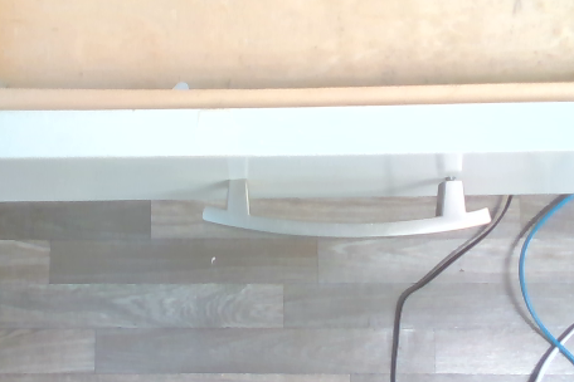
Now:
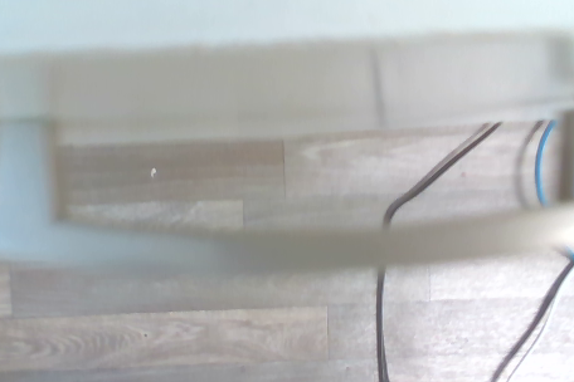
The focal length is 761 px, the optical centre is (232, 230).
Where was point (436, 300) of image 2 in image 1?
[440, 373]
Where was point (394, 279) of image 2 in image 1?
[406, 354]
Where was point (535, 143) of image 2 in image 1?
[519, 248]
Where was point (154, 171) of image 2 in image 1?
[214, 259]
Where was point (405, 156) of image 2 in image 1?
[414, 254]
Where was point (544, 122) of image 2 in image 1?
[526, 232]
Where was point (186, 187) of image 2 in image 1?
[239, 273]
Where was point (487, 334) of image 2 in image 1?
out of view
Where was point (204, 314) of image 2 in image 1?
[249, 377]
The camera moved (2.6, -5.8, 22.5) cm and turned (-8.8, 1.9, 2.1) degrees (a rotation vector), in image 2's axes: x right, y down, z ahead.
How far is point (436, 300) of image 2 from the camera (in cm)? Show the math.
Same point in image 1: (440, 373)
Lens distortion: small
Corrected for the turn = (440, 373) rotated by (8.8, -1.9, -2.1) degrees = (413, 247)
Shift in y = 247 − 300 = -53 px
Pixels from centre = 247 − 230 = 17 px
Depth = (focal length × move down − pixels from centre × move ahead) / shift = (761 × (-5.8) − 17 × 22.5) / (-53) = (-4413.8 − 382.5) / (-53) = -4796.3 / (-53) = 90.5 cm
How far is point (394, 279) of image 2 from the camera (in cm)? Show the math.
Same point in image 1: (406, 354)
Lens distortion: small
Corrected for the turn = (406, 354) rotated by (8.8, -1.9, -2.1) degrees = (380, 230)
Shift in y = 230 − 279 = -49 px
Pixels from centre = 230 − 230 = 0 px
Depth = (focal length × move down − pixels from centre × move ahead) / shift = (761 × (-5.8) − 0 × 22.5) / (-49) = (-4413.8 − 0) / (-49) = -4413.8 / (-49) = 90.1 cm
